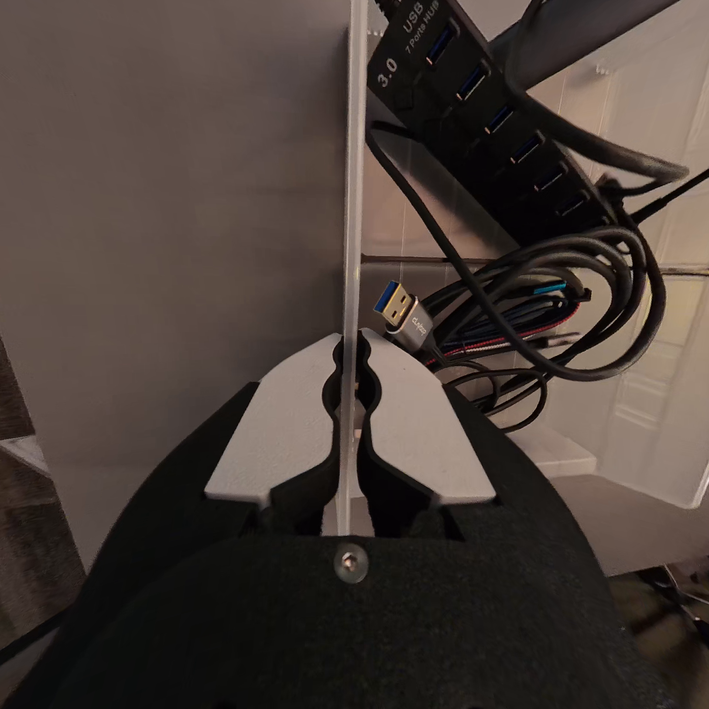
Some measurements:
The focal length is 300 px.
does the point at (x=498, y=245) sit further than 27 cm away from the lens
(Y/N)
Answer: N
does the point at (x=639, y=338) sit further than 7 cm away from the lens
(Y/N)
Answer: Y
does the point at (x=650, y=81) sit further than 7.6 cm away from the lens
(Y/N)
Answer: Y
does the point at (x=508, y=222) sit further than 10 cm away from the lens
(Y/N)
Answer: Y
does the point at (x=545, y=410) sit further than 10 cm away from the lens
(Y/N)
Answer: Y
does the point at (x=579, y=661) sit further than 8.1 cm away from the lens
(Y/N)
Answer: N
